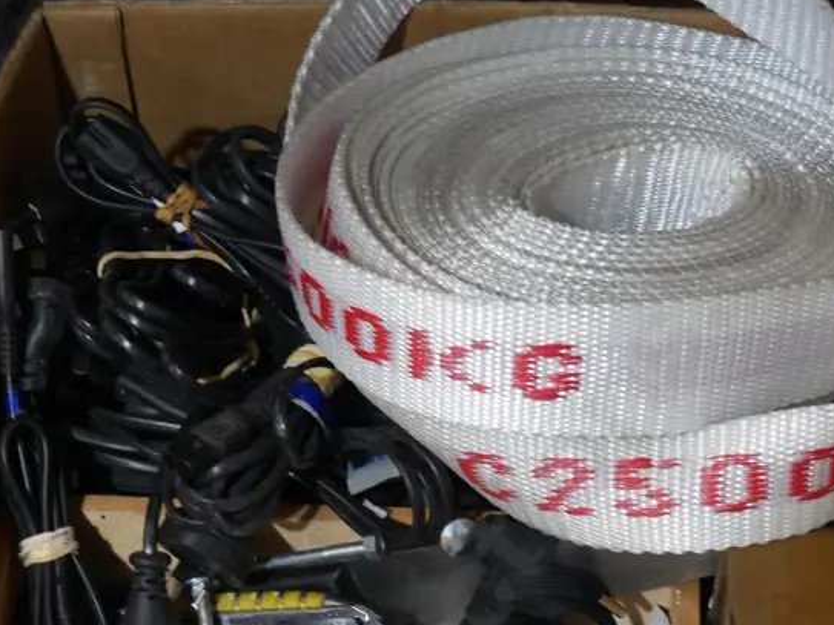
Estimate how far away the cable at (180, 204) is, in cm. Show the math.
Edge pixels: (56, 148), (300, 330)
Real size: about 13.6 cm
Size in pixels = sqrt((300 - 56)^2 + (330 - 148)^2) = 304 px
Focal length: about 2270 px
Distance from the camera = focal length * real size / size in pixels = 2270 * 13.6 / 304 = 101.6 cm
